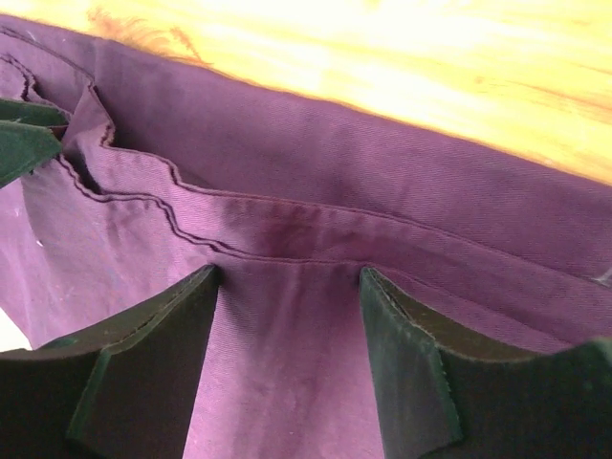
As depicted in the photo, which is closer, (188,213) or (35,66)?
(188,213)

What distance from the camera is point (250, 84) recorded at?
0.183 metres

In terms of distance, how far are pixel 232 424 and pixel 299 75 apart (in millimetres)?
156

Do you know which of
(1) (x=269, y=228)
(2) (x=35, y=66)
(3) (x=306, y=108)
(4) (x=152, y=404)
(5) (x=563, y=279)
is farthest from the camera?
(2) (x=35, y=66)

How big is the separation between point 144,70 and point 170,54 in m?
0.023

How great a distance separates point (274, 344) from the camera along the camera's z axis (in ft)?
0.492

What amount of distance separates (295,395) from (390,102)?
129 mm

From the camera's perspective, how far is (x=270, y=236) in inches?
5.73

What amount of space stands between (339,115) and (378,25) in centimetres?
3.7

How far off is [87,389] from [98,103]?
0.719 ft

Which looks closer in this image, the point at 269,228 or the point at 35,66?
the point at 269,228

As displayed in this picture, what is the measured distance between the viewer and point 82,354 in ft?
0.205

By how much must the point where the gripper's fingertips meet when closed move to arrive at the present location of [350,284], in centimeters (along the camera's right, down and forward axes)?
(2.5, 0.4, 0.1)

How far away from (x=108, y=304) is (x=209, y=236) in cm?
13.8

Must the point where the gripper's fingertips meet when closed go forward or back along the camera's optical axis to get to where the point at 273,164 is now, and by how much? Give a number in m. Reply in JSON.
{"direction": "forward", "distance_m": 0.034}

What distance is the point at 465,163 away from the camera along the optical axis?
132 millimetres

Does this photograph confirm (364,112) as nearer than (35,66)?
Yes

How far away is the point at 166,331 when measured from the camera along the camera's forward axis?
96mm

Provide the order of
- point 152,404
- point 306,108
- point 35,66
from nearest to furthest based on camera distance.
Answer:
point 152,404
point 306,108
point 35,66

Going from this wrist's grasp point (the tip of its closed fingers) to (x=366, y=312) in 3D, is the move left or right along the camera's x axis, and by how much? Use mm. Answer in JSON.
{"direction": "right", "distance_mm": 30}

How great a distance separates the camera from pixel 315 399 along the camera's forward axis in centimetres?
16.6

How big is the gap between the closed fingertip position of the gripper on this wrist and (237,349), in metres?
0.036

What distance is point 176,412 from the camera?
10.4 centimetres

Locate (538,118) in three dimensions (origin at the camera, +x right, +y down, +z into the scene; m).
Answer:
(0.076, -0.035, 0.118)

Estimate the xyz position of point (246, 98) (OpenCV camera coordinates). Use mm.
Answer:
(-29, -64, 186)

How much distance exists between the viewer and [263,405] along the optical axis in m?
0.157

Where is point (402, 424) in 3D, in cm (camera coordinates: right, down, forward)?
(2.4, 4.8, 8.9)
